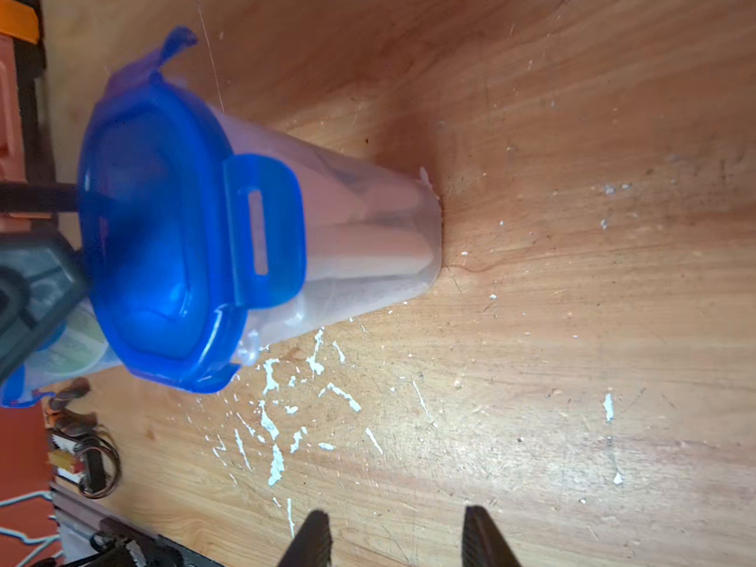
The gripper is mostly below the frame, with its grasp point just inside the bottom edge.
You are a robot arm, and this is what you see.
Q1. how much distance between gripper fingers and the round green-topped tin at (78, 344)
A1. 243 mm

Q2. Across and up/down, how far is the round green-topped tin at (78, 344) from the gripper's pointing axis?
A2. left: 196 mm; down: 37 mm

